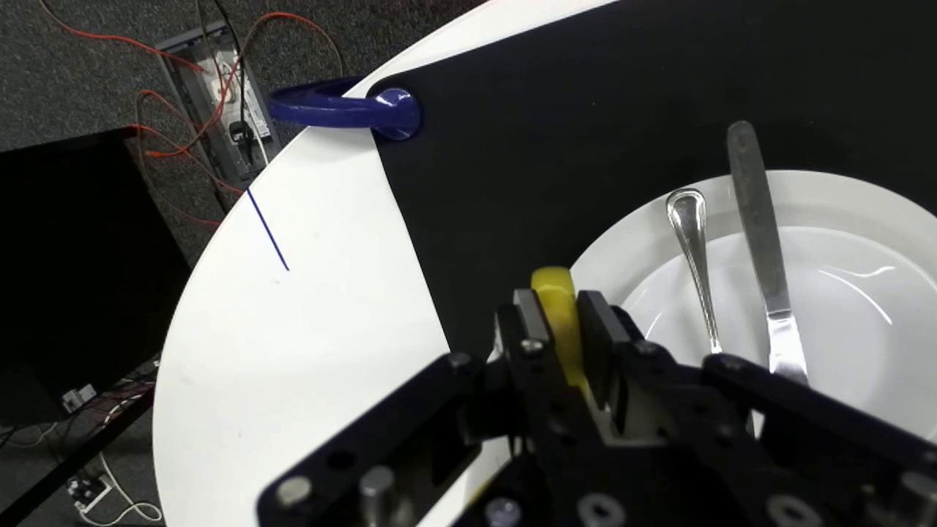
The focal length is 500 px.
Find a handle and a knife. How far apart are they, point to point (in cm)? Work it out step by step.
Handle: at (310, 105), depth ≈ 28.5 cm
Knife: at (749, 178), depth ≈ 24.9 cm
Difference across the image ≈ 23.4 cm
Depth difference = 28.5 − 24.9 = 3.6 cm
Straight-line distance = √(difference across the image² + depth difference²) = √(23.4² + 3.6²) = 23.7 cm
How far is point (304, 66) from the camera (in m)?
1.05
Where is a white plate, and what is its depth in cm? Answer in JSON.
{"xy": [857, 238], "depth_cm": 26.0}
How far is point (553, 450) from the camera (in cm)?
8.4
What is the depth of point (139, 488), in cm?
177.8
